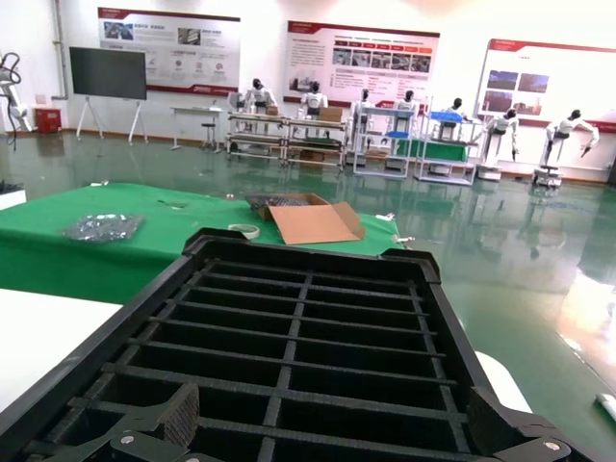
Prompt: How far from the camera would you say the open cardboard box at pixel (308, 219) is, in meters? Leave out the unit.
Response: 1.01

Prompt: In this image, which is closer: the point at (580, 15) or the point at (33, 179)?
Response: point at (33, 179)

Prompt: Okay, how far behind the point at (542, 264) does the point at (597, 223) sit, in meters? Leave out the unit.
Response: 1.24

